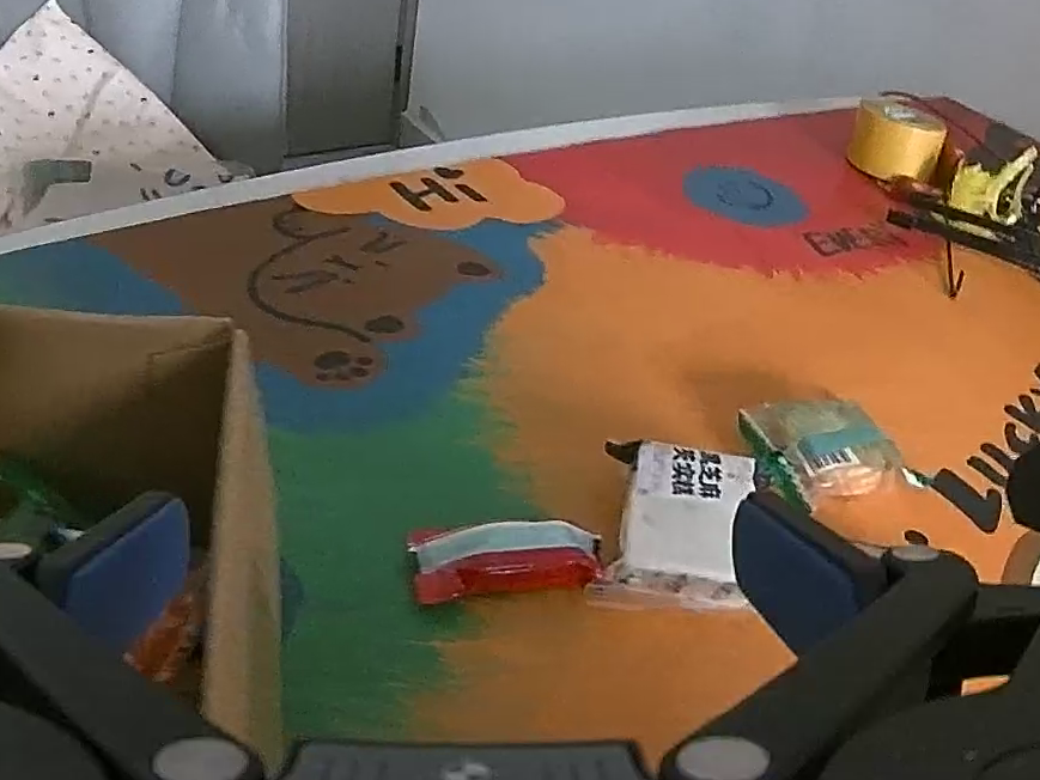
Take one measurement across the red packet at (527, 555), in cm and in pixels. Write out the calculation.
Actual size ≈ 6.6 cm
Edge pixels: (413, 570), (598, 547)
Apparent size = sqrt((598 - 413)^2 + (570 - 547)^2) = 186 px
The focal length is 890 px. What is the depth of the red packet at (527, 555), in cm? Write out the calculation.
Distance = focal length * actual size / apparent size = 890 * 6.6 / 186 = 31.6 cm
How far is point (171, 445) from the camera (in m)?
0.265
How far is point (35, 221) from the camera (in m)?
0.810
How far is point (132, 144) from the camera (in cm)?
95.5
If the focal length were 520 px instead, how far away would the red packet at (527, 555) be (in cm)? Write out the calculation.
Distance = focal length * actual size / apparent size = 520 * 6.6 / 186 = 18.5 cm
